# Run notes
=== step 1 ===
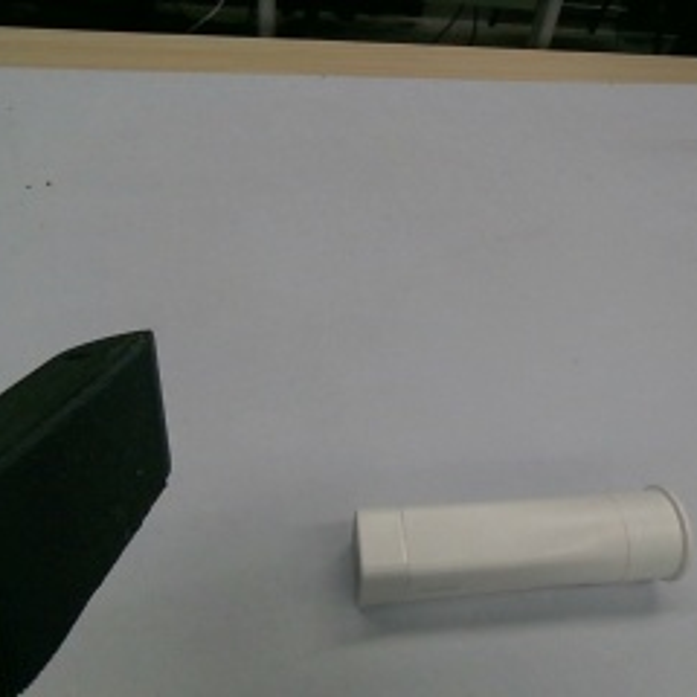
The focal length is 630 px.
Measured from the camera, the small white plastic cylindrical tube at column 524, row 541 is 164mm away.
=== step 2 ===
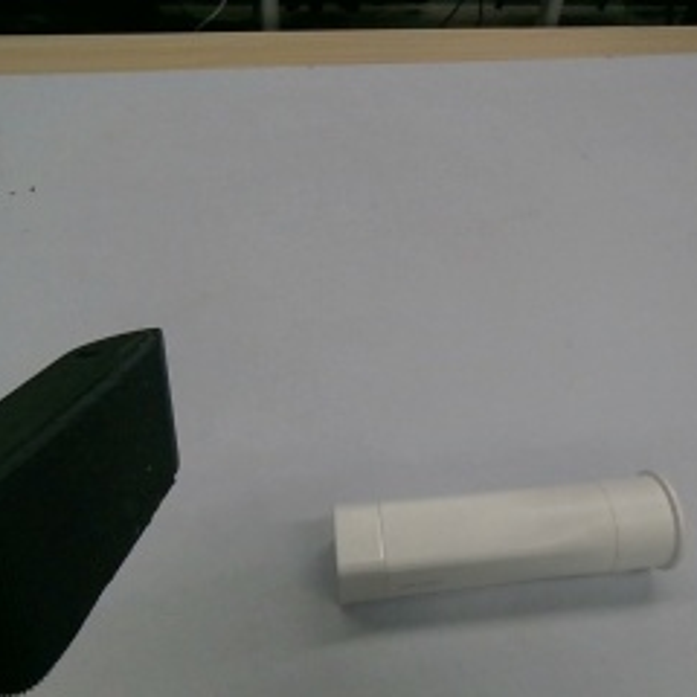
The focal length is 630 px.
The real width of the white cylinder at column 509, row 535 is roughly 22mm.
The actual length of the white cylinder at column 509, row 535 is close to 89mm.
